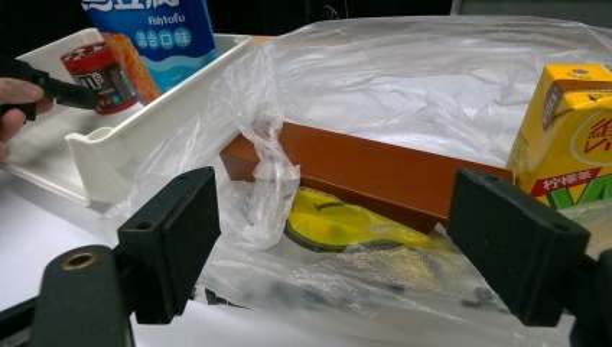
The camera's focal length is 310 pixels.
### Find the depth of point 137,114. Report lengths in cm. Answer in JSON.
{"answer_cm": 23.0}

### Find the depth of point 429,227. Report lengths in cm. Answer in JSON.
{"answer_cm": 16.4}

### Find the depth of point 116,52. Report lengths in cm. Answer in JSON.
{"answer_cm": 31.9}

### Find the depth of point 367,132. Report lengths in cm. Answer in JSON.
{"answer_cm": 29.6}

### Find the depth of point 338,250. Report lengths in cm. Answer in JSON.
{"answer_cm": 16.5}

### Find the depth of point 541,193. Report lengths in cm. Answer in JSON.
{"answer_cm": 15.6}

